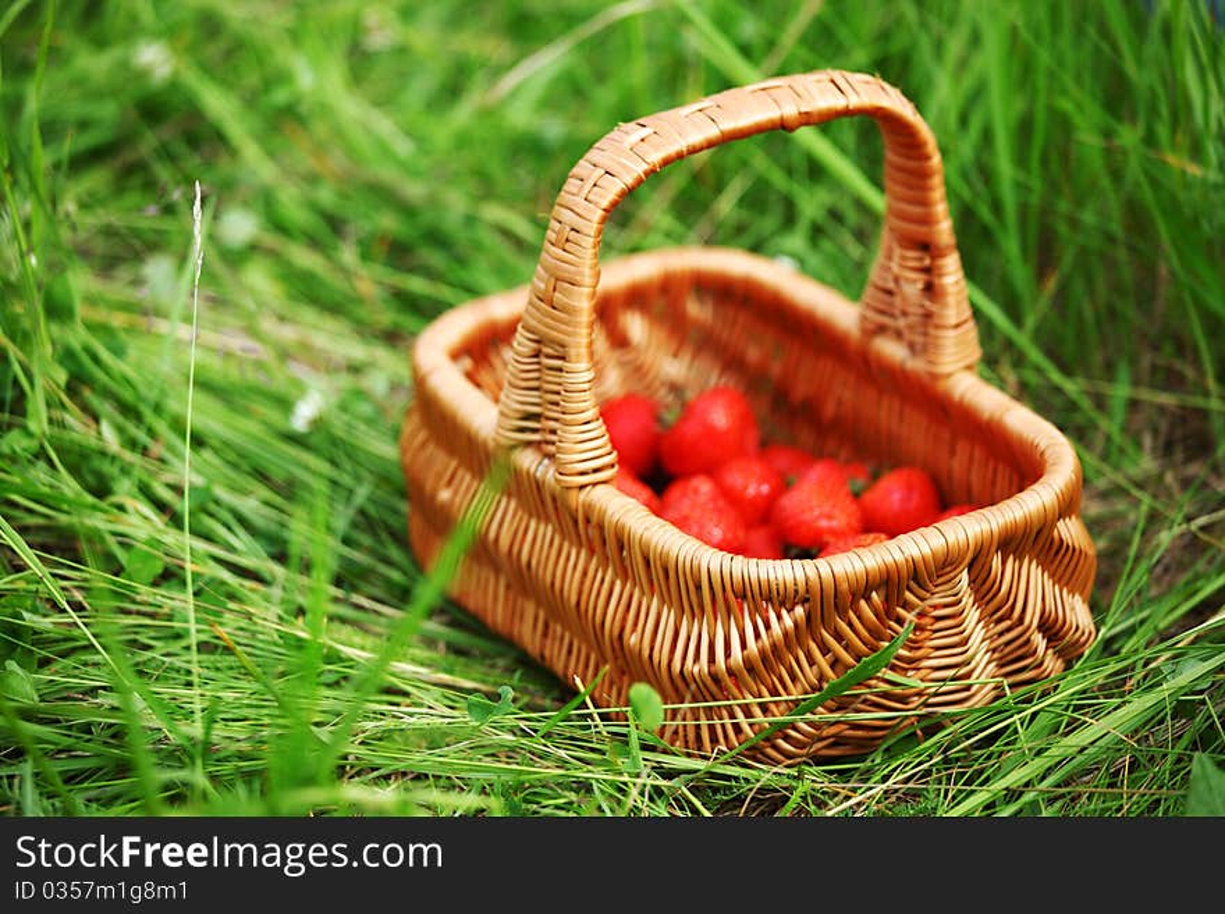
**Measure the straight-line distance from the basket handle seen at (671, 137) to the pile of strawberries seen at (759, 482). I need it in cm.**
Approximately 13.7 centimetres

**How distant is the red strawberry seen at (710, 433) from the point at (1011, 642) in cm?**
Approximately 13.6 centimetres

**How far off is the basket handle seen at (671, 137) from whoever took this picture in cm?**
Approximately 54.9 centimetres

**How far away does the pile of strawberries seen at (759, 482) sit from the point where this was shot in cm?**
Approximately 63.4 centimetres

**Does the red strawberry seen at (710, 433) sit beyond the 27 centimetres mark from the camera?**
Yes

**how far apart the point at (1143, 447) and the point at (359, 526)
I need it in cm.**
Approximately 29.2 centimetres

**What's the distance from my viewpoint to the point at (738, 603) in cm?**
Approximately 54.0 centimetres

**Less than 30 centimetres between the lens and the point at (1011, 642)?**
No

